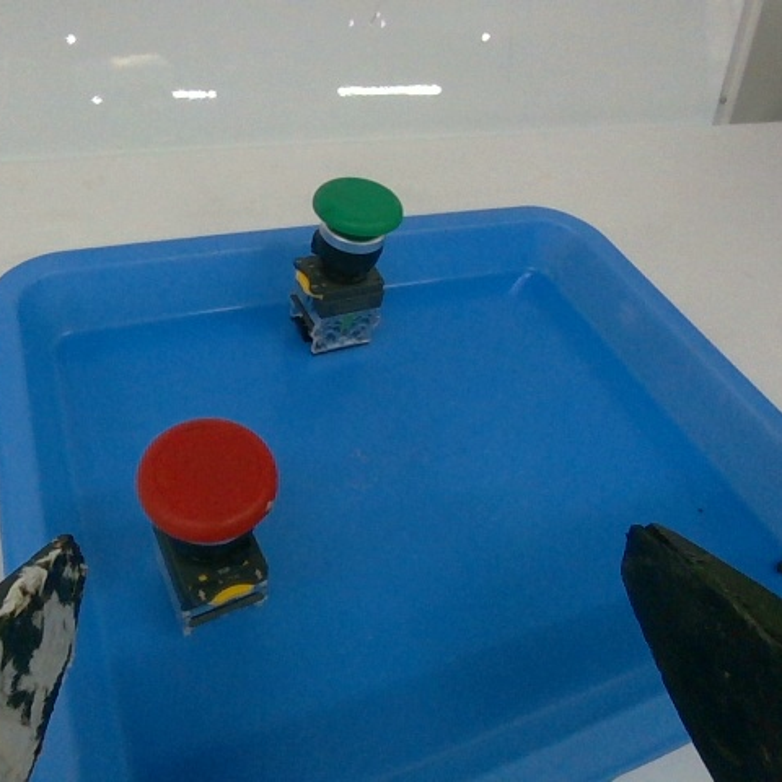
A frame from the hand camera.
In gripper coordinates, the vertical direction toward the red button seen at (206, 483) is down.
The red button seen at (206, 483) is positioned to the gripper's left.
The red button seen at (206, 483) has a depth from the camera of 17.5 centimeters.
